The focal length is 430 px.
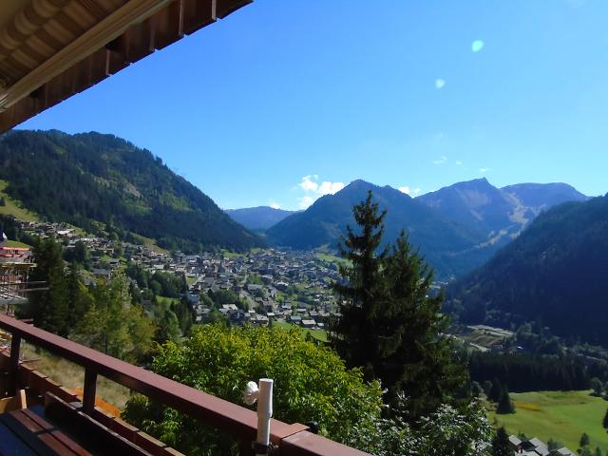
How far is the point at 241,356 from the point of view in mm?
8727

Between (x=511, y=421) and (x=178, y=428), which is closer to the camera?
(x=178, y=428)

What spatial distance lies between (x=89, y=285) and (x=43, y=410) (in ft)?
154

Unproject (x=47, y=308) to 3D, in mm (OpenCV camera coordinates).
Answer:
(-15858, 4972, 26672)

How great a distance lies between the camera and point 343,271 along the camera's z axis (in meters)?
15.6

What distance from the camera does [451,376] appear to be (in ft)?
51.0

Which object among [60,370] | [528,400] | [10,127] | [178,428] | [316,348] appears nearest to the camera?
[10,127]

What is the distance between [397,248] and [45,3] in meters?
16.4

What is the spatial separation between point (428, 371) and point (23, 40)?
15.6m

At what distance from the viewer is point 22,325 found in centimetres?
288

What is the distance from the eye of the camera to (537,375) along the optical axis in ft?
243

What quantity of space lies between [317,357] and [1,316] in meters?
7.32

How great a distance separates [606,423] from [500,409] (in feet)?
49.1

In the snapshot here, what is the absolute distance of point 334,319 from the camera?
15.5 metres

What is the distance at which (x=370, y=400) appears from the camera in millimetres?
8648

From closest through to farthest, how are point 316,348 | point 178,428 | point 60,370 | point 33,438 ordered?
1. point 33,438
2. point 178,428
3. point 316,348
4. point 60,370

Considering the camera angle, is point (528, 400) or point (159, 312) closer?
point (159, 312)

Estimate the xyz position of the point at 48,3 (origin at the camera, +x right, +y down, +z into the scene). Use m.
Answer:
(-1.07, -0.95, 1.81)

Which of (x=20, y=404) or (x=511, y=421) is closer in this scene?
(x=20, y=404)

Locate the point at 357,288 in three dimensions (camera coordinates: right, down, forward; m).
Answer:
(1.94, 2.18, 15.53)

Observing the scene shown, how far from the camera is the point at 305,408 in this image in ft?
25.4

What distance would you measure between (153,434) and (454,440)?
5.60m

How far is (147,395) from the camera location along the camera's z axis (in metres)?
1.68
